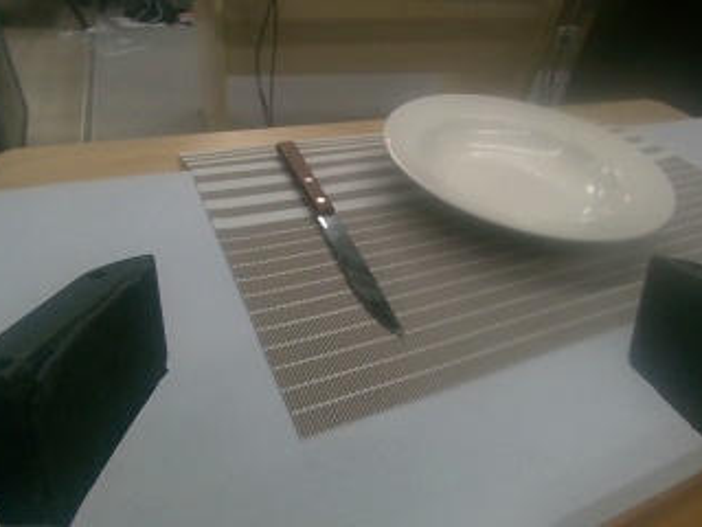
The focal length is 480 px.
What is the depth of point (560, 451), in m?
0.208
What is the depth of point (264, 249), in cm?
29.1
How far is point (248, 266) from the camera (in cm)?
27.8
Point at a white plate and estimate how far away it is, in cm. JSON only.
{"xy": [529, 161], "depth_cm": 40.6}
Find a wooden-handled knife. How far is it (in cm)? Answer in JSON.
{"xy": [336, 233], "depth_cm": 30.9}
